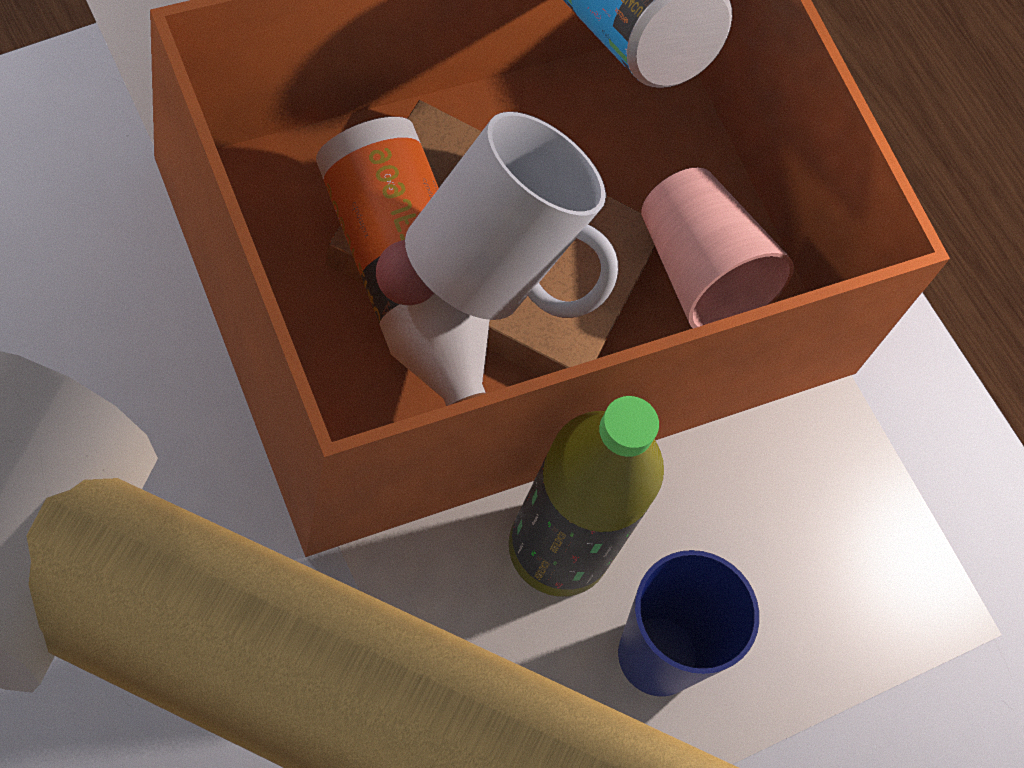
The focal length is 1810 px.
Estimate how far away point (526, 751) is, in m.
0.616
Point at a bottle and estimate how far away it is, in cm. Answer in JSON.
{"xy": [380, 216], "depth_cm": 113.2}
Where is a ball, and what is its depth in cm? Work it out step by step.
Location: (400, 277)
Endpoints: (384, 250), (414, 304)
Size in pixels = sqrt((414 - 384)^2 + (304 - 250)^2) = 62 px
Physical size ≈ 3.7 cm
Distance = focal length * physical size / size in pixels = 1810 * 3.7 / 62 = 108.0 cm
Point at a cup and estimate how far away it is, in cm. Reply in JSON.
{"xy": [687, 623], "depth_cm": 113.8}
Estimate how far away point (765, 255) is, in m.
1.144
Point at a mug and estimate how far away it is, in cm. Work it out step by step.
Location: (508, 226)
Endpoints: (449, 176), (607, 296)
Size in pixels = sqrt((607 - 449)^2 + (296 - 176)^2) = 198 px
Physical size ≈ 11.6 cm
Distance = focal length * physical size / size in pixels = 1810 * 11.6 / 198 = 106.0 cm
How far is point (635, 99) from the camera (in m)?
1.305
